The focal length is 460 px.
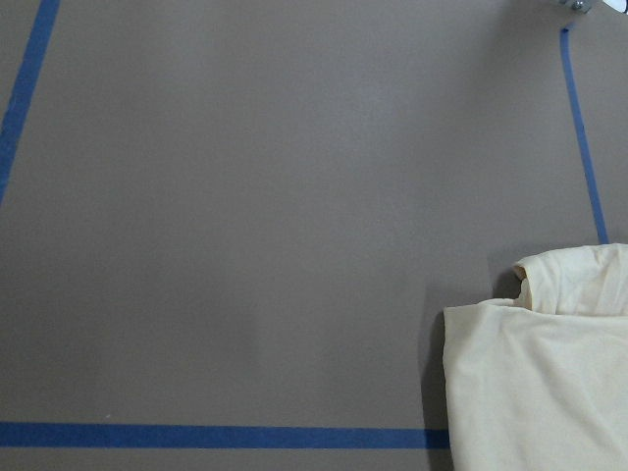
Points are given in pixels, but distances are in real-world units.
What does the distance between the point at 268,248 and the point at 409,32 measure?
0.696 ft

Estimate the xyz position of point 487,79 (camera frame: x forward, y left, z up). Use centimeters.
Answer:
(36.1, -13.7, 12.5)

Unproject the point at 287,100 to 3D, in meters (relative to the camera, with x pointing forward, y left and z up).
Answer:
(0.294, 0.017, 0.089)

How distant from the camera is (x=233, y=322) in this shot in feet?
0.781

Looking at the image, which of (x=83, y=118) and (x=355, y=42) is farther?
(x=355, y=42)

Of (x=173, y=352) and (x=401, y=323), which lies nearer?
(x=173, y=352)

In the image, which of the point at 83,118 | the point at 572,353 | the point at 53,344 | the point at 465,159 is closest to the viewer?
the point at 53,344

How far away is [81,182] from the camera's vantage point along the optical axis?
23.6 cm

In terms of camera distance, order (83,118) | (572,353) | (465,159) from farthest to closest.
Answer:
(465,159)
(572,353)
(83,118)

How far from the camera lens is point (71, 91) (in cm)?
25.0

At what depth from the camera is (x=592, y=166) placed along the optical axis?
1.209 ft

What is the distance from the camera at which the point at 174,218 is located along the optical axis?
24.6 centimetres

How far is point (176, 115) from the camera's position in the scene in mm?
265

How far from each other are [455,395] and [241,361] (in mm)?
121

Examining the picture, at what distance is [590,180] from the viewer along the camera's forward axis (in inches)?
14.25

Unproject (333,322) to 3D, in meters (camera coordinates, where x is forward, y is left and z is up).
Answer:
(0.256, -0.010, -0.047)

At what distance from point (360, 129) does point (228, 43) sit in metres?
0.101

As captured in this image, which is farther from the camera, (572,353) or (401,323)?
(572,353)

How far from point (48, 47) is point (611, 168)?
415 millimetres

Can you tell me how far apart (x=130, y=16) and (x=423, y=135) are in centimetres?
20.3

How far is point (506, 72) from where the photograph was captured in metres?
0.372

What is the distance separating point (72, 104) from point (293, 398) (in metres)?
0.198

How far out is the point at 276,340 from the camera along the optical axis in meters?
0.242
